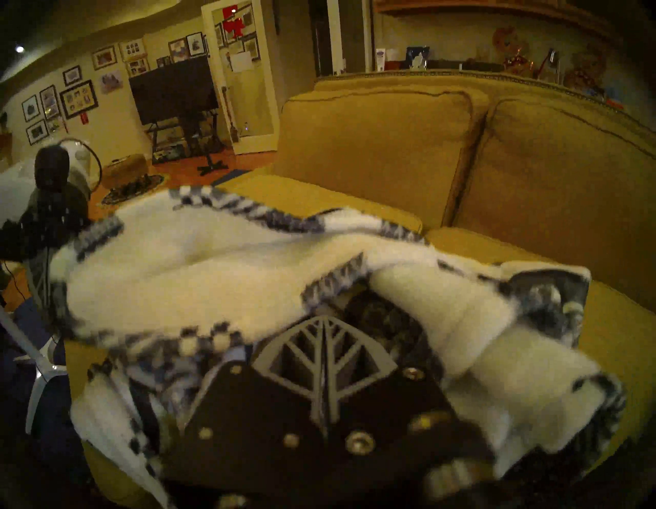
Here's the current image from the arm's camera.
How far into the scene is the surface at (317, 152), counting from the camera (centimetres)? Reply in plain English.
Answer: Looking through the camera, the surface at (317, 152) is about 70.8cm away.
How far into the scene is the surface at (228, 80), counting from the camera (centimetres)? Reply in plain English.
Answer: Looking through the camera, the surface at (228, 80) is about 319.6cm away.
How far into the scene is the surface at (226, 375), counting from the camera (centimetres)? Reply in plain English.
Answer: Looking through the camera, the surface at (226, 375) is about 7.3cm away.
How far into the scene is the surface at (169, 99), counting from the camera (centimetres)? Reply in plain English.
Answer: Looking through the camera, the surface at (169, 99) is about 349.8cm away.
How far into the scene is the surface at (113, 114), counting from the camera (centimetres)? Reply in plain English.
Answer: Looking through the camera, the surface at (113, 114) is about 346.5cm away.
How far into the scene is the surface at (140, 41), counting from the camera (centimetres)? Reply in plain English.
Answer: Looking through the camera, the surface at (140, 41) is about 324.0cm away.
